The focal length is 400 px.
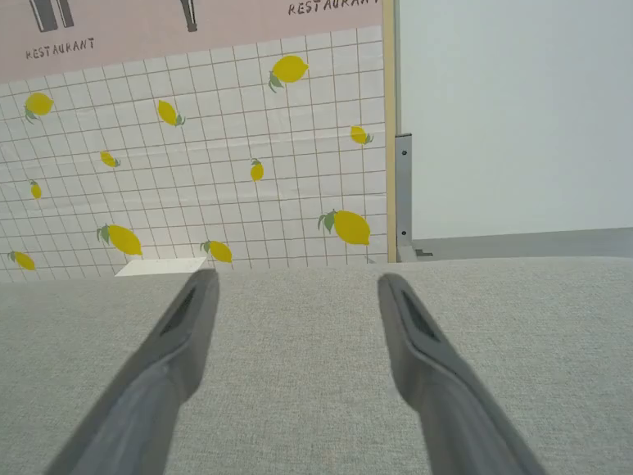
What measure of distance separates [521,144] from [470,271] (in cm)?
71.2

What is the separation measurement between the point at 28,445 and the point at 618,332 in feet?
1.400

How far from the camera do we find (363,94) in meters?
0.823

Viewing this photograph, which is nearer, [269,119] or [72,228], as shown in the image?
[269,119]

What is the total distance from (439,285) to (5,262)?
3.985 feet

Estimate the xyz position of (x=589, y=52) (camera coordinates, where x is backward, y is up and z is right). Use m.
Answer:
(-0.907, 0.398, 0.583)

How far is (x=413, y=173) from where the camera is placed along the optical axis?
1.055 m

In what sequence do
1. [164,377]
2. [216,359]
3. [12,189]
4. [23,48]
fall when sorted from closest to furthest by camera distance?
[164,377] → [216,359] → [23,48] → [12,189]

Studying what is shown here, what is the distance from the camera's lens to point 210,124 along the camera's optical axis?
87.1cm

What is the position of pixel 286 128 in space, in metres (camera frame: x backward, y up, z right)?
(-0.862, 0.230, -0.064)

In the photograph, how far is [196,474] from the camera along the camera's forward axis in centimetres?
22.4

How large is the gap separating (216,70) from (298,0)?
0.684ft

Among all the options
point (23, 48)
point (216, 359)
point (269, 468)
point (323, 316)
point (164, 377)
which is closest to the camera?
point (164, 377)

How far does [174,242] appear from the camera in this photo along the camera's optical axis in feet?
3.281

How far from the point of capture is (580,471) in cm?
21.6

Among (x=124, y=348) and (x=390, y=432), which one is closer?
(x=390, y=432)

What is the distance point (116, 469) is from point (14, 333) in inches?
16.21

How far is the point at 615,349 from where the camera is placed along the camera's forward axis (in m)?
0.300

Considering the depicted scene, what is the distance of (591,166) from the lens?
100.7cm

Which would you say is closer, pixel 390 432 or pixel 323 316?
pixel 390 432

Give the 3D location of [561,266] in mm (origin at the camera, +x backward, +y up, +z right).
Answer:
(-426, -29, 246)

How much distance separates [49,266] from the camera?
107.0cm

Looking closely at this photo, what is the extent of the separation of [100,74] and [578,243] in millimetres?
1222
